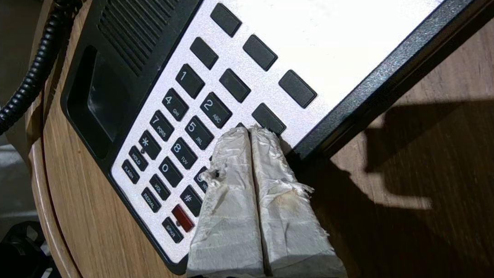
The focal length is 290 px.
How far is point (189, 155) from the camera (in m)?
0.149
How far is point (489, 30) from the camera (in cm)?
11.0
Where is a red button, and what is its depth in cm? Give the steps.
Position in the image: (178, 212)
Edges: (174, 207), (190, 229)
Size in the image = √((190 - 174)² + (229 - 207)²) = 27 px
Physical size ≈ 1.5 cm
Depth = focal length × physical size / size in the image = 290 × 1.5 / 27 = 16.1 cm
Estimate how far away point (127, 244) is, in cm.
24.5
